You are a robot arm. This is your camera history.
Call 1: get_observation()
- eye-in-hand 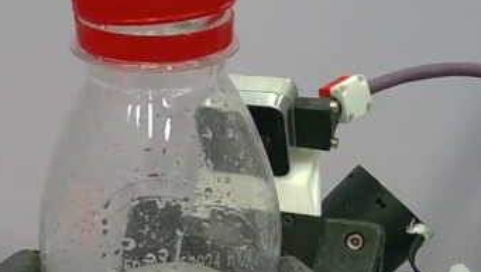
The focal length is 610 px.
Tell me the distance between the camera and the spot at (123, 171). 11.6 centimetres.
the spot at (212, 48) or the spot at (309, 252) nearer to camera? The spot at (212, 48).
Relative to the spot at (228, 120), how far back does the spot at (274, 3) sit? 56.1 centimetres.
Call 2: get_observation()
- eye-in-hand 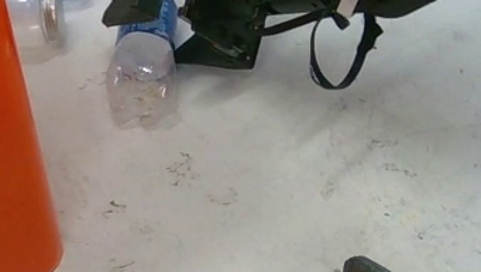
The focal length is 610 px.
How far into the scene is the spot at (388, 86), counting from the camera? 61.2 centimetres.
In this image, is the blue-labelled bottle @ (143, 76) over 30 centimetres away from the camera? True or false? True.
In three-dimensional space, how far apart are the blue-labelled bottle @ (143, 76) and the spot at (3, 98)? 22.2 centimetres.
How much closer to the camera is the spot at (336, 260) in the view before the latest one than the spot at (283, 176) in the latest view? 29.4 centimetres.
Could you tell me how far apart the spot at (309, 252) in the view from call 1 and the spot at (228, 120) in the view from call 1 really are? 13.7 centimetres.
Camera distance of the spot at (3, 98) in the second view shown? 32.0 centimetres.
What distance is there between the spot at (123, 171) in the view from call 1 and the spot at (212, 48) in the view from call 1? 2.9 centimetres.
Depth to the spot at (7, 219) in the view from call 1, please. 74.9 centimetres.
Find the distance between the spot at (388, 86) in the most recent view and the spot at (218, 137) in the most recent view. 17.7 centimetres.
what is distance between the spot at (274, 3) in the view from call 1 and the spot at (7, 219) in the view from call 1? 41.9 centimetres.
